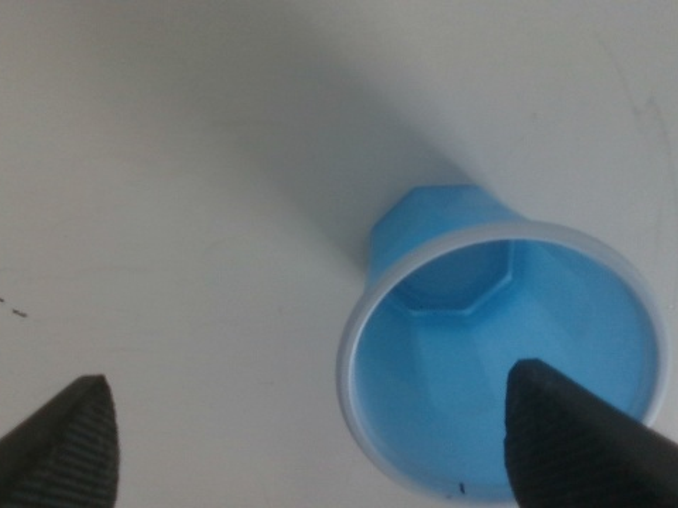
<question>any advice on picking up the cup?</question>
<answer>Grip the rim or wall gently so the cup doesn't get squashed or tipped over.</answer>
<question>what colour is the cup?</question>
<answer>Light blue</answer>
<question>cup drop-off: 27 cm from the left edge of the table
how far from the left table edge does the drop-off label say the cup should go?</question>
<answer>27 cm</answer>
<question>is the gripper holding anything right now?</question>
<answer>It doesn't look like it's gripping anything; the jaws are apart, with one overlapping the cup's opening.</answer>
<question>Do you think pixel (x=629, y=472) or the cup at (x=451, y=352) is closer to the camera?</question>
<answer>pixel (x=629, y=472)</answer>
